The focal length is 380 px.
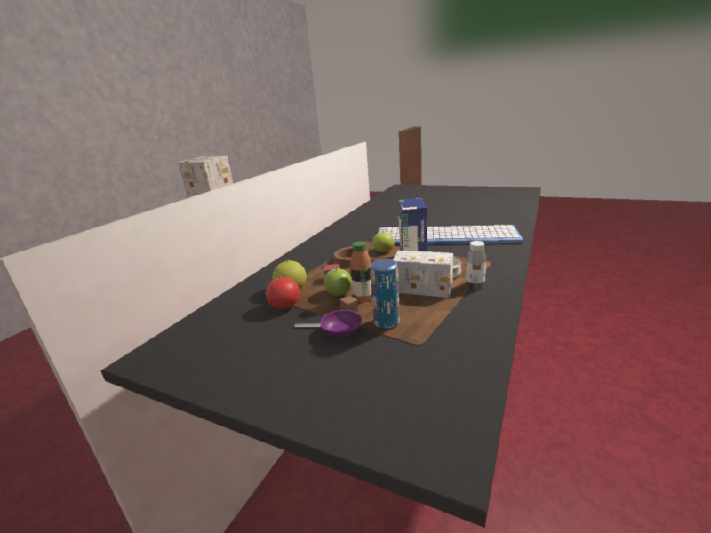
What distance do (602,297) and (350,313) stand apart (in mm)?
2375

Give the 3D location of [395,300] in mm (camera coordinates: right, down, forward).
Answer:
(76, 66, 739)

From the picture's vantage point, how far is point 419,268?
85.1 centimetres

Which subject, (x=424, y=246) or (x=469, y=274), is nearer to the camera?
(x=469, y=274)

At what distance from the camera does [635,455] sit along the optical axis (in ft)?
4.77

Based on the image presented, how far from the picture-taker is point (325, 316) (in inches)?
30.59

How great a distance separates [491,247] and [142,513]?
1.19 m

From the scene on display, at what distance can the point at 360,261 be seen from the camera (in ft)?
2.72

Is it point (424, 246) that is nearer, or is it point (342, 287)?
point (342, 287)

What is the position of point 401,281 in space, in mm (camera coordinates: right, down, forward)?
(105, 34, 879)

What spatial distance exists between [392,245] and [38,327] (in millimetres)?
832

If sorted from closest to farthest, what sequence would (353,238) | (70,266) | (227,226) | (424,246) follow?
1. (70,266)
2. (424,246)
3. (227,226)
4. (353,238)

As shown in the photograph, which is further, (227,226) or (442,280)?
(227,226)

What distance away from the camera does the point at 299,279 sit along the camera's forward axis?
90.9 cm

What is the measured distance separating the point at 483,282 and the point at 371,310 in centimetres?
27.1

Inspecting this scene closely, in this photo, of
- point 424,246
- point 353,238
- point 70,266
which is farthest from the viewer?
point 353,238

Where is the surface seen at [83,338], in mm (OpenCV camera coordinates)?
(-586, 155, 825)

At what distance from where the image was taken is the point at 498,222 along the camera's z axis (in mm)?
1304

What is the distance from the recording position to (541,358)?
2.00 meters

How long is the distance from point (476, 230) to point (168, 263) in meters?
0.90

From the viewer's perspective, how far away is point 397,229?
4.165 ft

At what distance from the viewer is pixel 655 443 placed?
1.49 m

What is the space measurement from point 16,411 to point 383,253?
2130 mm
